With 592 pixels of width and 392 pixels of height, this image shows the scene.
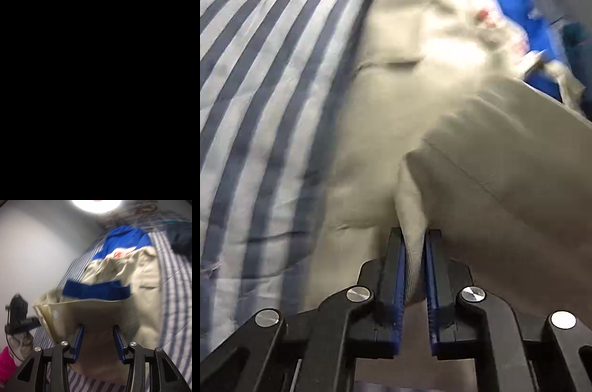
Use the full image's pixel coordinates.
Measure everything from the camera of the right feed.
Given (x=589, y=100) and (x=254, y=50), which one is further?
(x=589, y=100)

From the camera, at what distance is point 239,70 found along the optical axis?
0.519 feet

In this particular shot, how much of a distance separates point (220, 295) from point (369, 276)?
0.294 ft

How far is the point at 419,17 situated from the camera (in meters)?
0.19

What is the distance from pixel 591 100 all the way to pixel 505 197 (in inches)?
17.21

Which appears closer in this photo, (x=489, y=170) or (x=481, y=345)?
(x=481, y=345)

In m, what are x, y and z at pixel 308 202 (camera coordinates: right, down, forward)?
(-0.051, 0.004, 0.166)

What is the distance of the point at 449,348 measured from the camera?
67 mm

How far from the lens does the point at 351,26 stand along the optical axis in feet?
0.71

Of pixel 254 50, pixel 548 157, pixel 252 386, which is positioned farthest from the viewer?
pixel 254 50

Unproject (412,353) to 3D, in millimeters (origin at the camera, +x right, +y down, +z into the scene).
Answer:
(7, 75, 124)

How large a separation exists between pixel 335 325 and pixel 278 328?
1.6 cm

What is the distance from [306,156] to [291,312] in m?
0.09

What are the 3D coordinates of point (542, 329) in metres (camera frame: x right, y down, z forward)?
(0.039, 0.038, 0.067)

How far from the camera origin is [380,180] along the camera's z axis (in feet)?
0.46

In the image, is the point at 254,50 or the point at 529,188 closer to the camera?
the point at 529,188

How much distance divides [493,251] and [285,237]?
108 mm

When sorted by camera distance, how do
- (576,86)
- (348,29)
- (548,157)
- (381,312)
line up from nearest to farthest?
(381,312), (548,157), (348,29), (576,86)

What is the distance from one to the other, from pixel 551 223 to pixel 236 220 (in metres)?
0.15

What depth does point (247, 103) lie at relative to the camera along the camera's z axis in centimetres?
15.8

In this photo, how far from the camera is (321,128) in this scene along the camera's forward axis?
0.18 metres

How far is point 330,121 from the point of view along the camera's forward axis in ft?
0.61

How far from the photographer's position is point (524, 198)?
10.6cm
